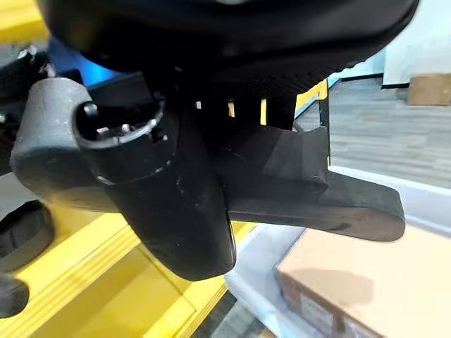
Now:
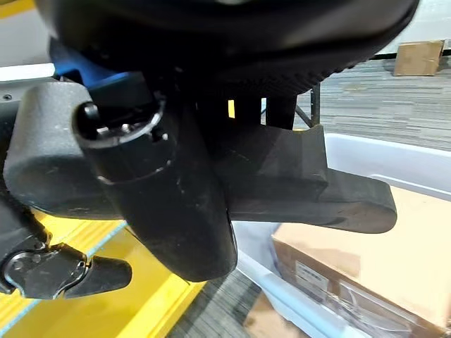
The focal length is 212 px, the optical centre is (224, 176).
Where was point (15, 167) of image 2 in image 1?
moved
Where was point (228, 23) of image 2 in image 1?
on the gripper
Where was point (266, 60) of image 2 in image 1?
on the gripper
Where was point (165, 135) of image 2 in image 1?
on the gripper
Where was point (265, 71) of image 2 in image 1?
on the gripper
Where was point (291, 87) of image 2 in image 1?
on the gripper
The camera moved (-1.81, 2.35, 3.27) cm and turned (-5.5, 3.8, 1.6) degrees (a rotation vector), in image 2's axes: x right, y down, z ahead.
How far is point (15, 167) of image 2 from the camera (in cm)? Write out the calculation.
In image 1: it moved, so can't triangulate
Depth ≈ 6.3 cm
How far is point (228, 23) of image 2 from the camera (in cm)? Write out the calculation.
In image 1: it moves with the camera, so can't triangulate
Depth ≈ 4.5 cm
